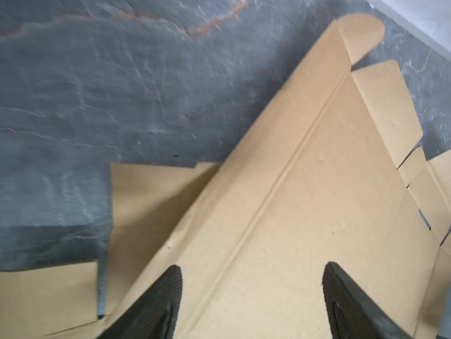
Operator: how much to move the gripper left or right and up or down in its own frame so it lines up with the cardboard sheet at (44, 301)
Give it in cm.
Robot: 12.7 centimetres to the left; 3.5 centimetres down
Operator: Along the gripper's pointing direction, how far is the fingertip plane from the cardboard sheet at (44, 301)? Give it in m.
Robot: 0.012 metres
